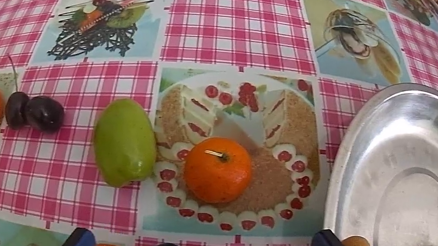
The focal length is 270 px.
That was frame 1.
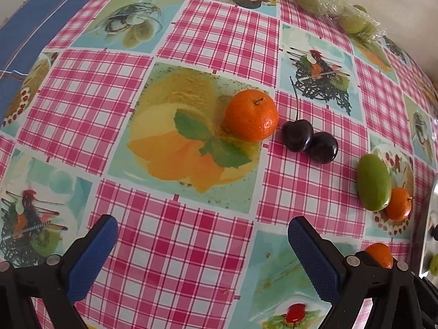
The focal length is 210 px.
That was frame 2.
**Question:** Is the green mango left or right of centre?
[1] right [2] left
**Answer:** 1

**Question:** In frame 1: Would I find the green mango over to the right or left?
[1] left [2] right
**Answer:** 1

